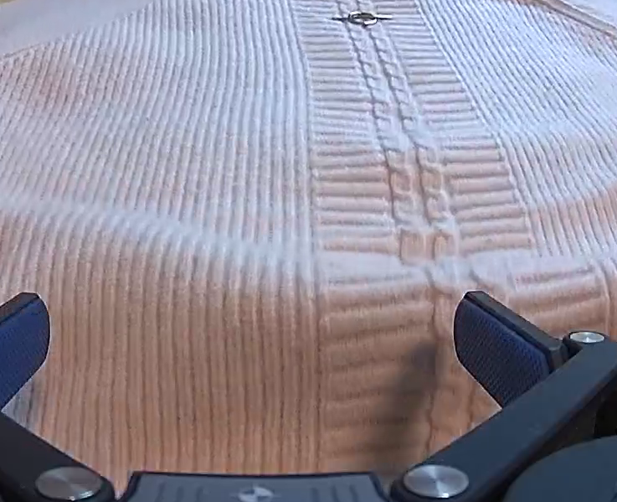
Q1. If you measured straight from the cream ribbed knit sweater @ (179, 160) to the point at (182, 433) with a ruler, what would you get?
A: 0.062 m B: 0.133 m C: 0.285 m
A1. B: 0.133 m

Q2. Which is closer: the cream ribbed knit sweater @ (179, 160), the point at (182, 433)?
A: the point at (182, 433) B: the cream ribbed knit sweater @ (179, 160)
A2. A: the point at (182, 433)

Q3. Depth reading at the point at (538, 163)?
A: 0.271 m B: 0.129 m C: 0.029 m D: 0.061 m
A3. A: 0.271 m

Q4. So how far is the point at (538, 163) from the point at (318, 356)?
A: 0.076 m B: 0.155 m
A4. B: 0.155 m

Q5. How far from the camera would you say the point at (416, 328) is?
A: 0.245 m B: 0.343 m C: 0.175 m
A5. C: 0.175 m

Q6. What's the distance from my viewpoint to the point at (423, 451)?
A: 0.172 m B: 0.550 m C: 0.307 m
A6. A: 0.172 m

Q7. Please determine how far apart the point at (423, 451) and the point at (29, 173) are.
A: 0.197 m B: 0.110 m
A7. A: 0.197 m

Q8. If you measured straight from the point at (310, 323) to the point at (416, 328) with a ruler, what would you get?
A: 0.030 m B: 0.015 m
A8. A: 0.030 m

